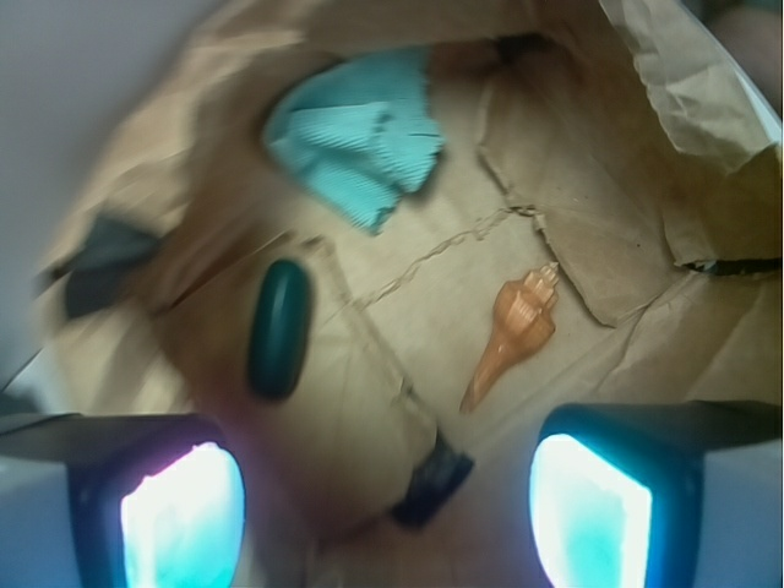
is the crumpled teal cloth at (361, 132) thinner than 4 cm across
nope

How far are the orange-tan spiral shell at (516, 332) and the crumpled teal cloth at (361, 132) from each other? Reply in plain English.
12.0 cm

